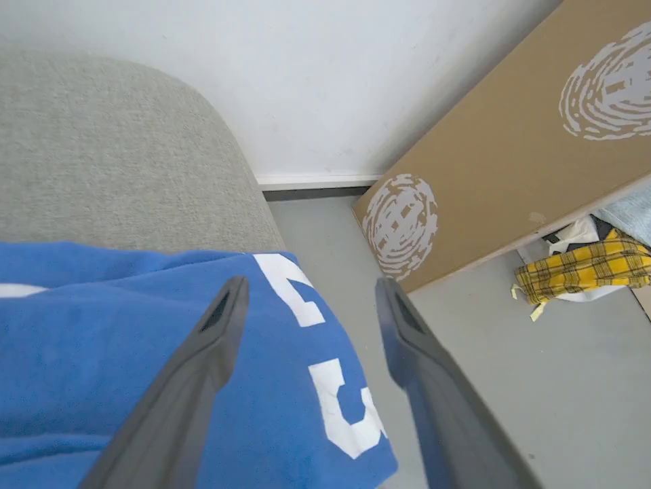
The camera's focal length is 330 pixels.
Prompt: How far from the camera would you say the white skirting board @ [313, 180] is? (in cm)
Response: ~68.6 centimetres

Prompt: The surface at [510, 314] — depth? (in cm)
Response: ~81.7 centimetres

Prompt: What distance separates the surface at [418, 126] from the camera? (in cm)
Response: ~66.7 centimetres

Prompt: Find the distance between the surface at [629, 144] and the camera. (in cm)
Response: ~39.0 centimetres

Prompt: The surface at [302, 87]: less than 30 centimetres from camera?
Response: No

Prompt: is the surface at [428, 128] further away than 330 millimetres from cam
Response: Yes

